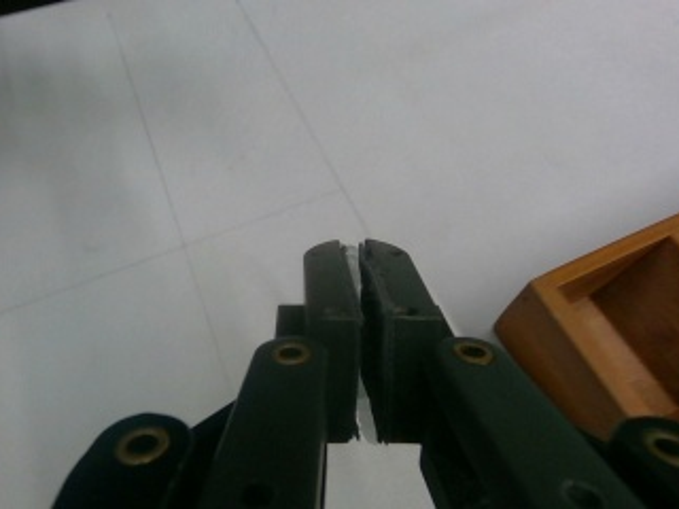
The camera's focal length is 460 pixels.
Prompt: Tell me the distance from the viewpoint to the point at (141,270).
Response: about 23 cm

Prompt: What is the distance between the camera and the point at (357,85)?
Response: about 30 cm

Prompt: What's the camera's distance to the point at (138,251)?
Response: about 24 cm

